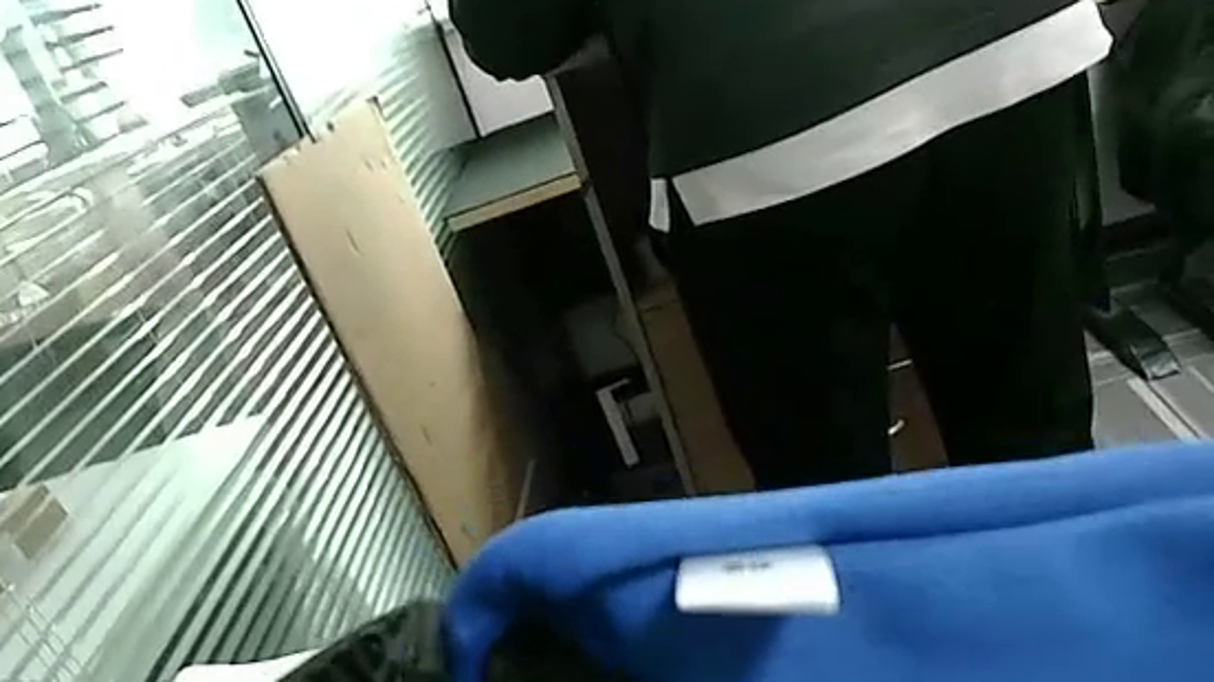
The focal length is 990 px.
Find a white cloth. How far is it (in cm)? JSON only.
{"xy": [1041, 56], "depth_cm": 80.4}
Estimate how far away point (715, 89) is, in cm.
83.0
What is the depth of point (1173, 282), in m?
2.148
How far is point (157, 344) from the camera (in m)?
1.075
